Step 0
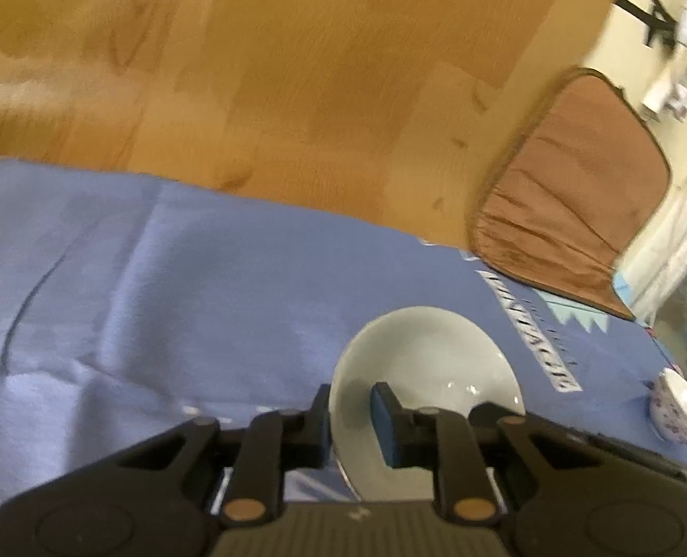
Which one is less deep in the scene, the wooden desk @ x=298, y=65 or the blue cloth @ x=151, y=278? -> The blue cloth
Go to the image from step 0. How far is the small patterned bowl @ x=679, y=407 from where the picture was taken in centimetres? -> About 25.0 centimeters
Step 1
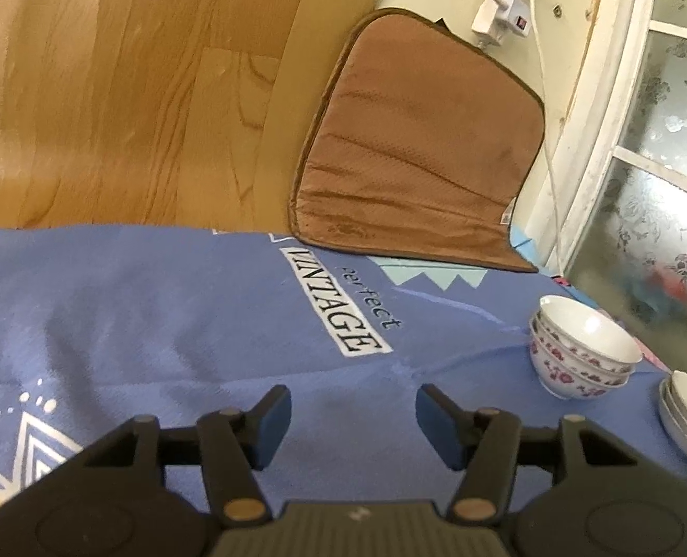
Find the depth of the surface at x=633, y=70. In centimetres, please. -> About 48.1 centimeters
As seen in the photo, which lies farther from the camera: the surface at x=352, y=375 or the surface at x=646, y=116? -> The surface at x=646, y=116
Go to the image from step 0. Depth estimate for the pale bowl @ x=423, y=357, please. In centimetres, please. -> About 16.4 centimeters
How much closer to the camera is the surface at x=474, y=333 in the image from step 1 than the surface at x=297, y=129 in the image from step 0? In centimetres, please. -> 8.8 centimeters
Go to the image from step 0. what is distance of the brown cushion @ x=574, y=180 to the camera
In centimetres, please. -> About 47.1 centimeters
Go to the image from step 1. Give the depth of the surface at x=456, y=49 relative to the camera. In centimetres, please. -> About 43.2 centimeters
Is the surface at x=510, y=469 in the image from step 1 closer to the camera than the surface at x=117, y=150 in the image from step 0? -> Yes
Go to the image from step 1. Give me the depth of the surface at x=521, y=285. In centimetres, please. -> About 45.2 centimeters
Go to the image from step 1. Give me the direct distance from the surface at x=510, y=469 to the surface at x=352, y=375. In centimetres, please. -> About 15.9 centimeters
